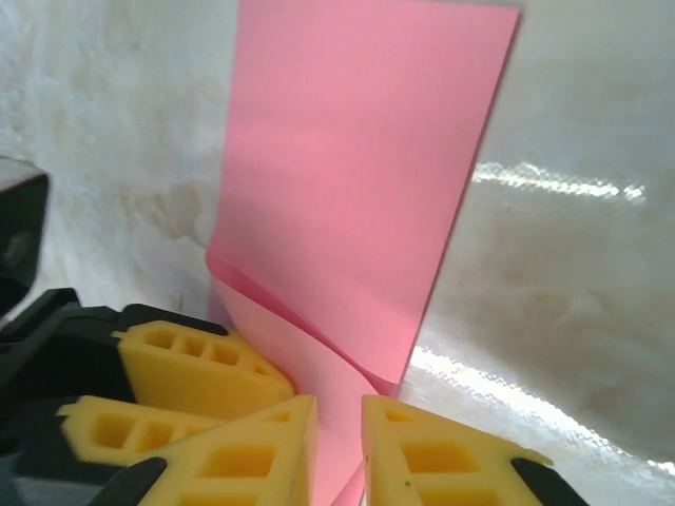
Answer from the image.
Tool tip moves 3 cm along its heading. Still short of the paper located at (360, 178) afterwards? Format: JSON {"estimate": true}
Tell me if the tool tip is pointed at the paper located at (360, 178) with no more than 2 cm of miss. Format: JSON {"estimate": false}
